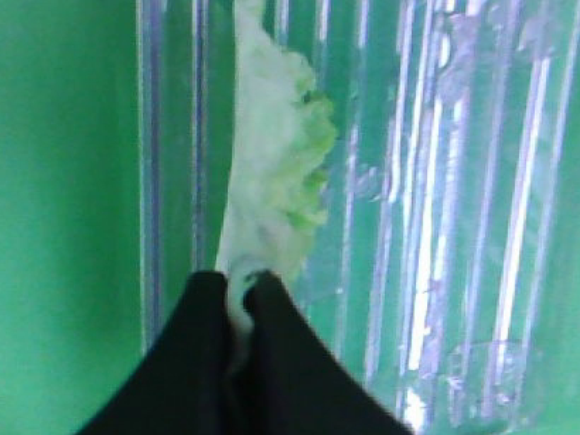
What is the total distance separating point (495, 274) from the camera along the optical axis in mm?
231

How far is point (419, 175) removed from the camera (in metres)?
0.211

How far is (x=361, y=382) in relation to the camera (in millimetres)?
232

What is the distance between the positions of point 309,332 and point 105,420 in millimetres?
32

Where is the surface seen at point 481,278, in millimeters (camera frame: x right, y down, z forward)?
(60, 19, 230)

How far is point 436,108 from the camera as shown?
20.4cm

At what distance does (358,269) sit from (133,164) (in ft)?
0.249

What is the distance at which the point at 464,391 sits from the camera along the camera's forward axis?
244mm

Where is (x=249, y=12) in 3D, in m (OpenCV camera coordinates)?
(-0.010, -0.053, 0.176)

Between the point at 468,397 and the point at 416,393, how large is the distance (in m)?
0.019

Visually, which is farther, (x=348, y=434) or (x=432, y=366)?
(x=432, y=366)

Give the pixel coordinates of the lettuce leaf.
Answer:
(275, 156)

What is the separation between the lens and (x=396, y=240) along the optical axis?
217mm

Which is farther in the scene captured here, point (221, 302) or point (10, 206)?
point (10, 206)

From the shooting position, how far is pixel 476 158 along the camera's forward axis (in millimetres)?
213

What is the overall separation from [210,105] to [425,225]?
0.077 metres

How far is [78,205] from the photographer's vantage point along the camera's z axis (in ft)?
0.611

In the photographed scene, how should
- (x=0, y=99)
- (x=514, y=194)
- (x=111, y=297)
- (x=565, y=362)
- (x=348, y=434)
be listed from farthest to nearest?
(x=565, y=362) > (x=514, y=194) > (x=111, y=297) > (x=0, y=99) > (x=348, y=434)
